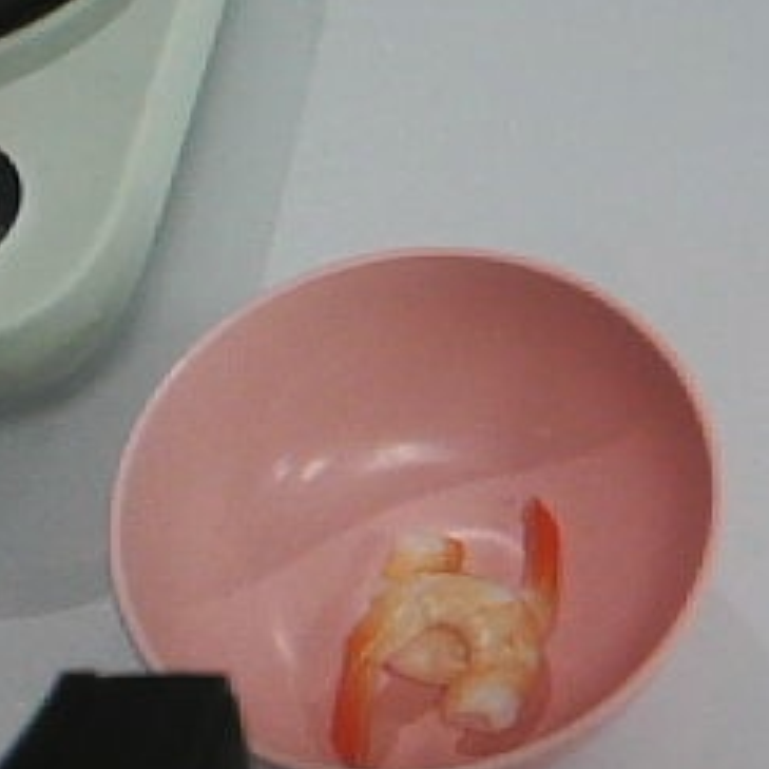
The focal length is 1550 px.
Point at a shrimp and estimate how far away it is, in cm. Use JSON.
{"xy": [444, 628], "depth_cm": 36.5}
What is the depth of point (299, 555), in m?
0.381
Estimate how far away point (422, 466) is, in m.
0.397
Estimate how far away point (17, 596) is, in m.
0.397
